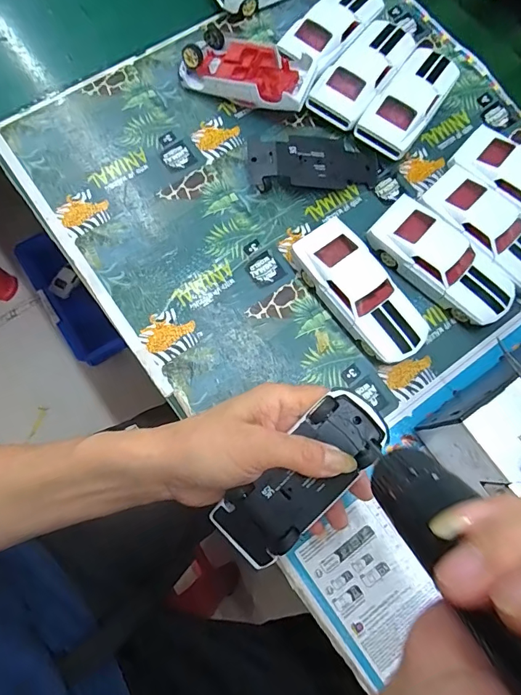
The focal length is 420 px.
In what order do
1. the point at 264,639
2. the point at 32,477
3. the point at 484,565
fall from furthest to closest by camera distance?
the point at 264,639 → the point at 32,477 → the point at 484,565

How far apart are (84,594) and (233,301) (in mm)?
320

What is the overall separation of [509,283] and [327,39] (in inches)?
11.12

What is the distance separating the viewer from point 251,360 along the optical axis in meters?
0.350

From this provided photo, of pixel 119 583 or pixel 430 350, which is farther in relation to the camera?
pixel 119 583

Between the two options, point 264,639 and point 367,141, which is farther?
point 264,639

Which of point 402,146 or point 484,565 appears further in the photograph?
point 402,146

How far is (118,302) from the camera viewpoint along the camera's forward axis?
0.360 m

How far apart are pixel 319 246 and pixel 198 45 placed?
234 millimetres

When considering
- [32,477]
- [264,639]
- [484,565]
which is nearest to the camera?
[484,565]

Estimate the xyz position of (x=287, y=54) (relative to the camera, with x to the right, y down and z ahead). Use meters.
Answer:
(0.026, -0.275, 0.394)

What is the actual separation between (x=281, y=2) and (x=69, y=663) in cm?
67.1

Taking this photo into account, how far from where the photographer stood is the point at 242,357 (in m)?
0.351

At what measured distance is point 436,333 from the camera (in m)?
0.363

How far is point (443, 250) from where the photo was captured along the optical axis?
34.4 centimetres

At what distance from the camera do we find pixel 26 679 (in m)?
0.320

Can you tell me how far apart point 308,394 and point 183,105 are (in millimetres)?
317

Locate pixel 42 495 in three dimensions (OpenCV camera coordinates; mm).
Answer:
(-148, 100, 285)

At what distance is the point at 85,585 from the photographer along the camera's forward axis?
16.31 inches

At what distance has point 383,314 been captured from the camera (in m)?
0.340

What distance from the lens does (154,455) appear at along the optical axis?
10.15 inches

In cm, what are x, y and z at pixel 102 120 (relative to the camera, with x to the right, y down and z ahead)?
(-15.3, -22.0, 40.7)

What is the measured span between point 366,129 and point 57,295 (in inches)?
37.71
